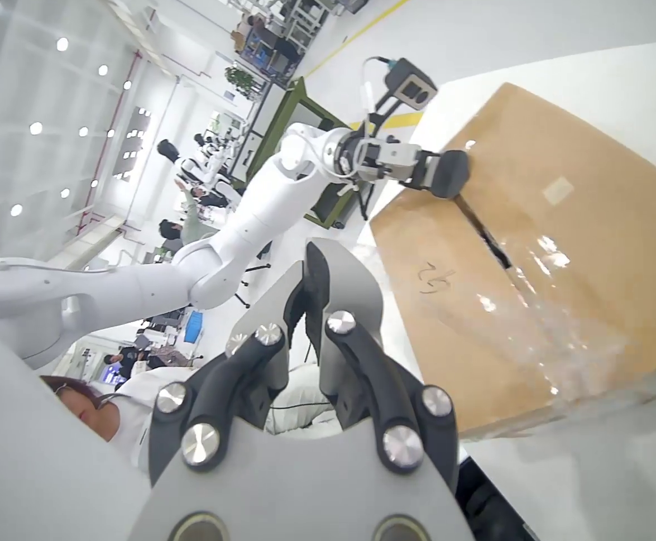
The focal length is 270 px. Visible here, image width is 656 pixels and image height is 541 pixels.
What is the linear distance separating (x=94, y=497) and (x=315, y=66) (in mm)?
4819

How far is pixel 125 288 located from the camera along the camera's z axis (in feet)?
1.22

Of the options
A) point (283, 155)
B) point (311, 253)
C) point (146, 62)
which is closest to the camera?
point (311, 253)

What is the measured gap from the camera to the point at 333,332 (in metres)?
0.08

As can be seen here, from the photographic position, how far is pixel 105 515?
17.9 cm

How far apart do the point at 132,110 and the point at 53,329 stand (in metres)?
7.37

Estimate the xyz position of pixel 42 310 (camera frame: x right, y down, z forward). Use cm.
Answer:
(-35.2, 5.1, 28.9)

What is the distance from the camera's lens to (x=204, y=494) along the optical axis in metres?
0.05

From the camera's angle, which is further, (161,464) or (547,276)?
(547,276)

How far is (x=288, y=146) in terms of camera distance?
0.42m

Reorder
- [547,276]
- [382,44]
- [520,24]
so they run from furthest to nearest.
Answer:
[382,44], [520,24], [547,276]

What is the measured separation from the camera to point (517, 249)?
242 millimetres

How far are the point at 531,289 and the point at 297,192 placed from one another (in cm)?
33.3

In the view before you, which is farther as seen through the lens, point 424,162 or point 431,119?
point 431,119

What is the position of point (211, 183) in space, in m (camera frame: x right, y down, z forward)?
(-1.278, -0.954, 2.760)

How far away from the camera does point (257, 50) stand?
173.20 inches

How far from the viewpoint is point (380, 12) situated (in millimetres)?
2551

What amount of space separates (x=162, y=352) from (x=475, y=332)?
12.879 ft

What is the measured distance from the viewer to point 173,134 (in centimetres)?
548.2

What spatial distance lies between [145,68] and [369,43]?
220.69 inches

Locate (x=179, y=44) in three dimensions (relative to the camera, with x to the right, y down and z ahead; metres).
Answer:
(-3.088, -4.702, 4.887)

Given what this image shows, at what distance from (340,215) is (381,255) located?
5.371 feet
